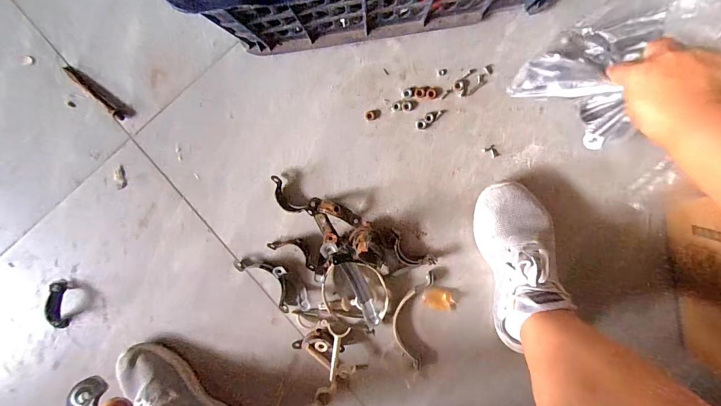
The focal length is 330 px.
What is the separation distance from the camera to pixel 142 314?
531 millimetres

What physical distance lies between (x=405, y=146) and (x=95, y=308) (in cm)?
54.0

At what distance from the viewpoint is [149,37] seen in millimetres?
499

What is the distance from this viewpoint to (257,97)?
492 mm

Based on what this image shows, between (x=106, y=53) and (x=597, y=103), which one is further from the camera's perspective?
(x=106, y=53)

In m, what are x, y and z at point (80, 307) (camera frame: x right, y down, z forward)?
(-0.429, 0.160, 0.508)

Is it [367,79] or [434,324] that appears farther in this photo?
[434,324]

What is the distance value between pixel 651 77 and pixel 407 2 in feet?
0.853

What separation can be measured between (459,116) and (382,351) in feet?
1.258

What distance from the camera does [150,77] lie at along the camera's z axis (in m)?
0.507

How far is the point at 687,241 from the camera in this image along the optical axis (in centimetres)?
47.3

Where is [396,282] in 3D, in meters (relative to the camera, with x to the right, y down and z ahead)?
(0.057, 0.124, 0.521)

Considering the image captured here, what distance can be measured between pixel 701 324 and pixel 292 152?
0.642 meters

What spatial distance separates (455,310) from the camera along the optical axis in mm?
523

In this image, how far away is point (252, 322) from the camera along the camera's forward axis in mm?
529

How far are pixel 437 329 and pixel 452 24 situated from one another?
447 millimetres

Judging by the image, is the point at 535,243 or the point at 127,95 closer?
the point at 535,243

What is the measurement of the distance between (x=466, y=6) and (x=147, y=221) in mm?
547

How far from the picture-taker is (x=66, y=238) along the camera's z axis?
0.509m

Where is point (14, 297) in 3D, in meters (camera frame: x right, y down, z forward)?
(-0.641, 0.174, 0.616)

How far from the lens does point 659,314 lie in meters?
0.514
